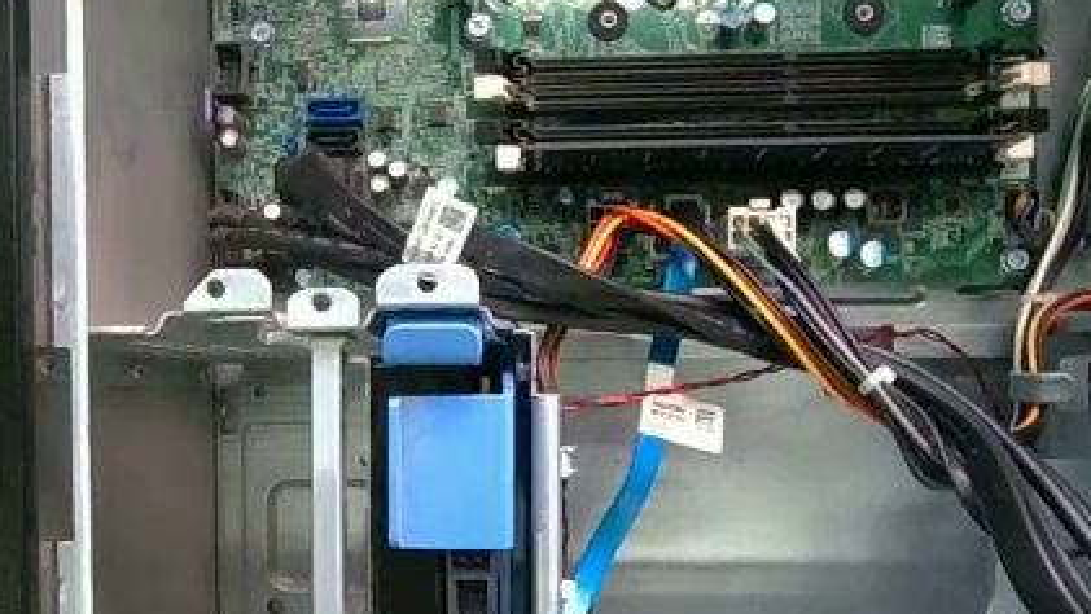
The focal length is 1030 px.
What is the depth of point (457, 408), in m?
0.173
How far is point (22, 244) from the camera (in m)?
0.161
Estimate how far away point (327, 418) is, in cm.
17.7
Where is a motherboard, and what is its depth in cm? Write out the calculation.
Pixel: (726, 16)
Edges: (216, 45), (1035, 45)
Size in pixels = 1035 - 216 = 819 px
True size ~ 24.0 cm
Depth = focal length * true size / size in pixels = 1030 * 24.0 / 819 = 30.2 cm
